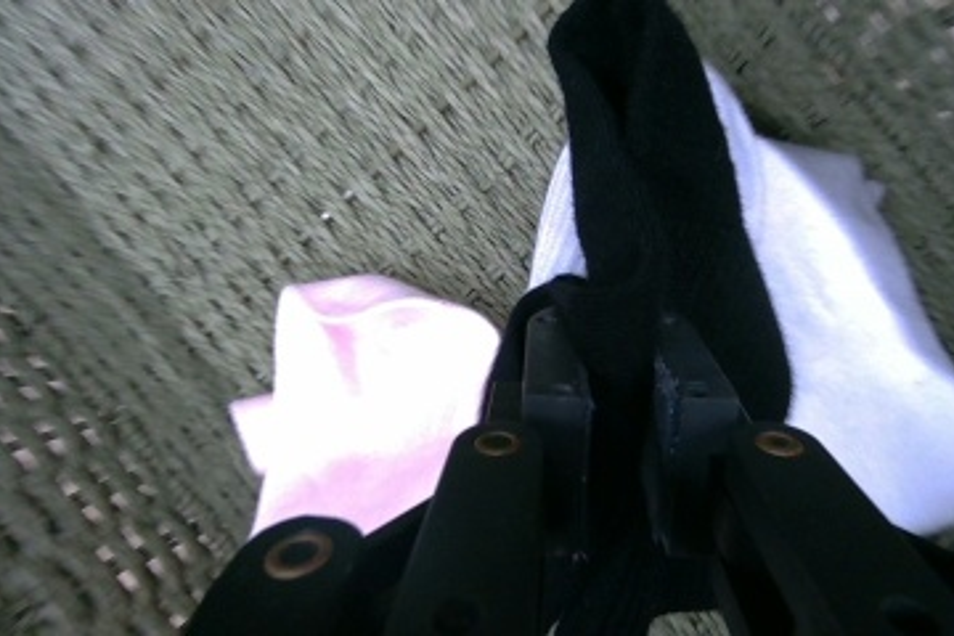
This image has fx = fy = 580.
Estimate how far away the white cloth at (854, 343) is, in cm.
14.7
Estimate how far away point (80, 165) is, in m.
0.19
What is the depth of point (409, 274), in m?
0.18
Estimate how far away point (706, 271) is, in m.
0.12
